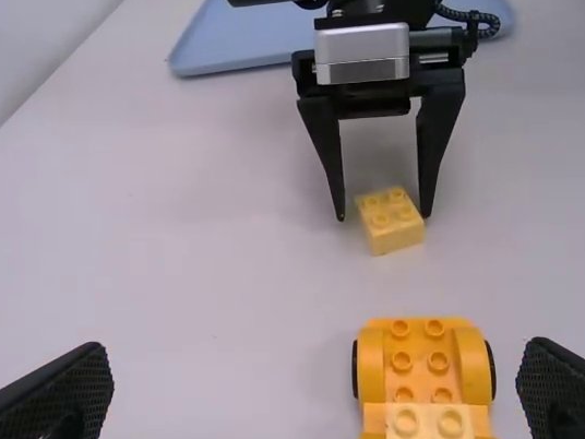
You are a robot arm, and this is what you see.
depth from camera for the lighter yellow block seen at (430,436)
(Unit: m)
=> 0.153 m.
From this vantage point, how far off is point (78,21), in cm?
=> 63.9 cm.
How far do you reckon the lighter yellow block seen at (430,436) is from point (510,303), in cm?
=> 10.2 cm.
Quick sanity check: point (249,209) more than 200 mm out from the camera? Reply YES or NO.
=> YES.
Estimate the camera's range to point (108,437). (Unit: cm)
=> 21.7 cm.
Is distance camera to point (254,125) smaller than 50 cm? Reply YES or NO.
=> YES.
